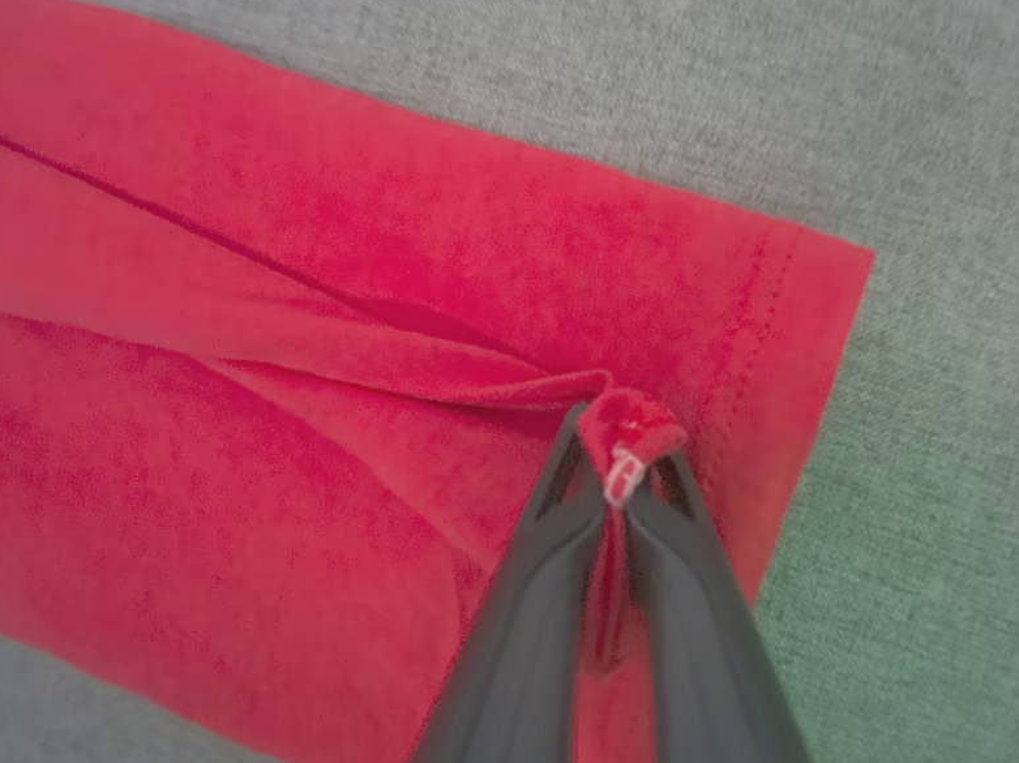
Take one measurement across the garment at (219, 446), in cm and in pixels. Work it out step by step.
Real span ≈ 12.8 cm
Edge pixels: (142, 692), (333, 88)
Span in the image = √((333 - 142)² + (692 - 88)²) = 633 px
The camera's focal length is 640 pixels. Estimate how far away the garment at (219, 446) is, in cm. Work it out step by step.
Distance from the camera = focal length · real span / span in the image = 640 · 12.8 / 633 = 12.9 cm
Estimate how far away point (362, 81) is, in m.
0.131
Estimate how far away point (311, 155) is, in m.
0.121
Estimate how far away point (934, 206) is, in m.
0.117
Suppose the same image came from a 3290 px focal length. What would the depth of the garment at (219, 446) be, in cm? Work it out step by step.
Distance from the camera = focal length · real span / span in the image = 3290 · 12.8 / 633 = 66.5 cm
